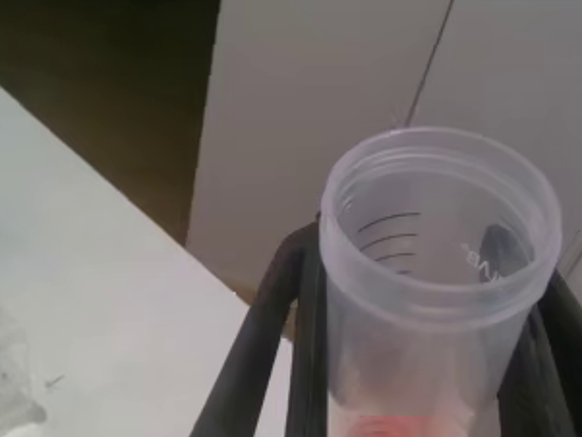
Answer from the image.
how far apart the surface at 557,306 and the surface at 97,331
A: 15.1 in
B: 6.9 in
A: 15.1 in
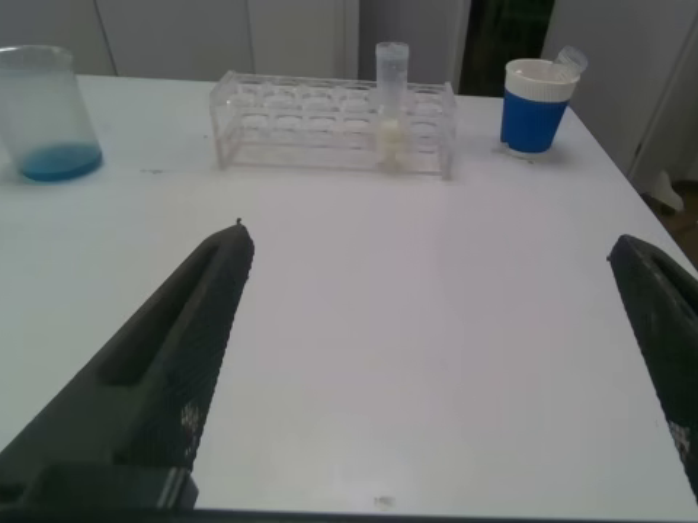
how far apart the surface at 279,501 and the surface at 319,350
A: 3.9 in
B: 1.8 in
A: 3.9 in
